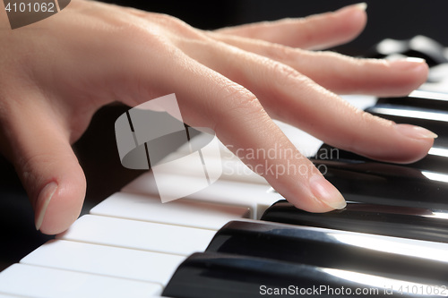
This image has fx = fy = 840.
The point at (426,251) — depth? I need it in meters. about 0.256 m
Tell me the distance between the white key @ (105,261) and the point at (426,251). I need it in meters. about 0.099 m
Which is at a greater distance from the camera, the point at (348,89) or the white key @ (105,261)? the point at (348,89)
